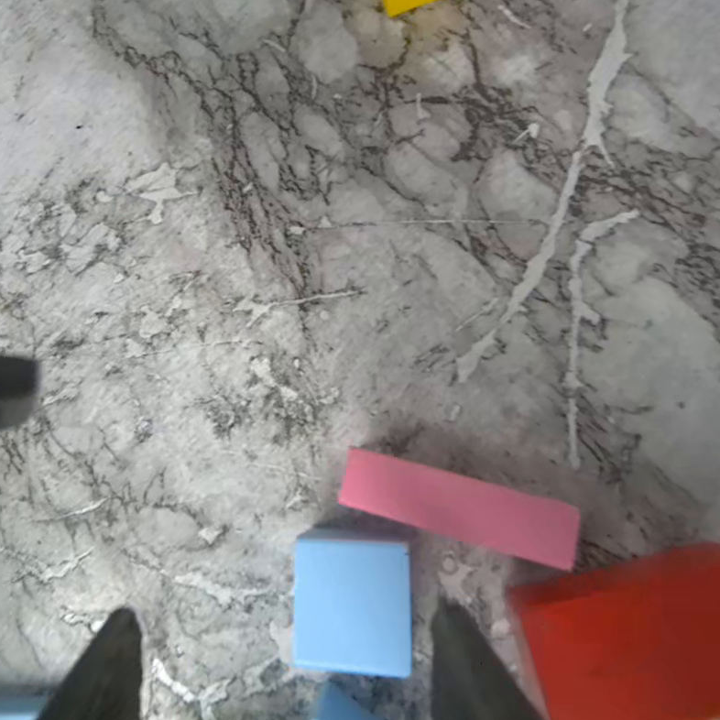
| the blue block at 349,598 physical width (mm) | 30 |
| the pink brick depth from viewpoint (mm) | 162 |
| the blue block at 349,598 distance from viewpoint (mm) | 161 |
| real distance the blue block at 349,598 to the pink brick at 471,510 (mm) | 39 |
